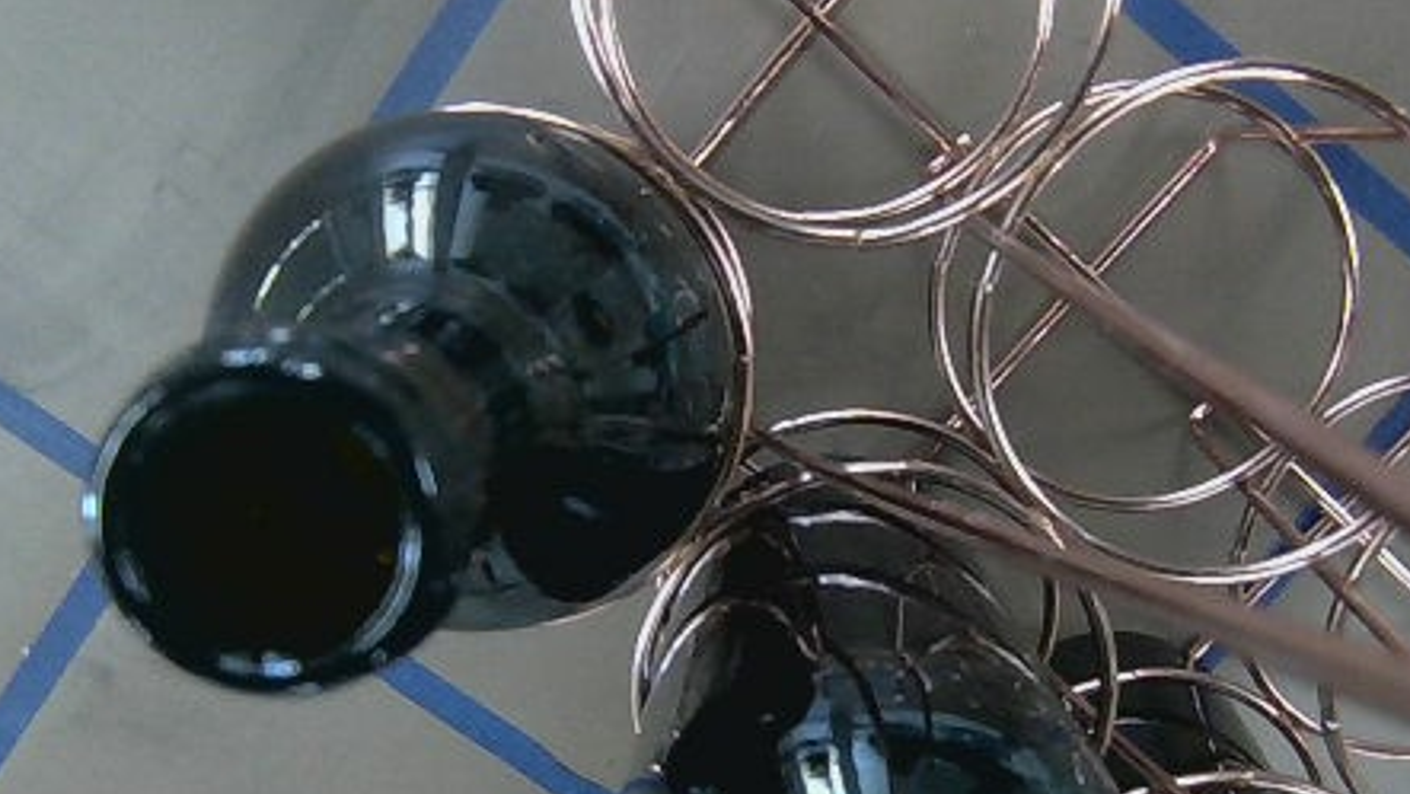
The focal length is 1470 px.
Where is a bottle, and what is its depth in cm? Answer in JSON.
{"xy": [451, 406], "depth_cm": 12.5}
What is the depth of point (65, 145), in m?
0.344
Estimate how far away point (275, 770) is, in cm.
38.9
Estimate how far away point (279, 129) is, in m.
0.343
